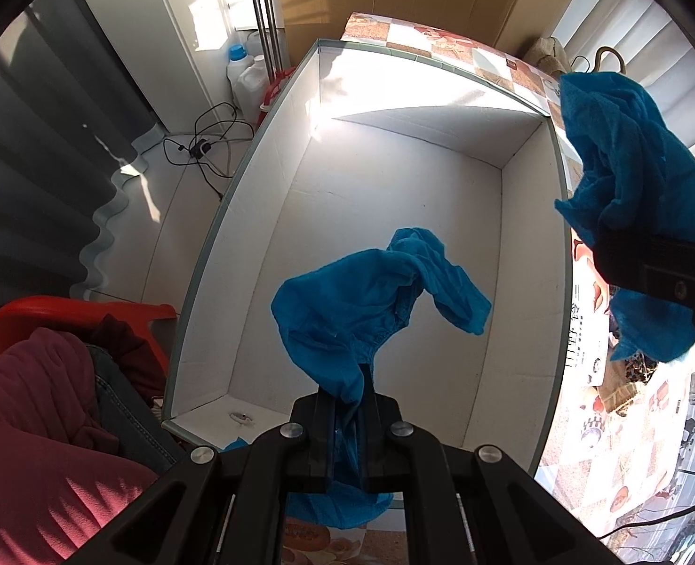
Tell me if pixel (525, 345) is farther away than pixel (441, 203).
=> no
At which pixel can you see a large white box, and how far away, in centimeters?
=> (396, 176), 25.1 cm
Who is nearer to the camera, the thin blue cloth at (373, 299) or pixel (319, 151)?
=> the thin blue cloth at (373, 299)
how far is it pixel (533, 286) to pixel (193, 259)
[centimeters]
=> 86.3 cm
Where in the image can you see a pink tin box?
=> not visible
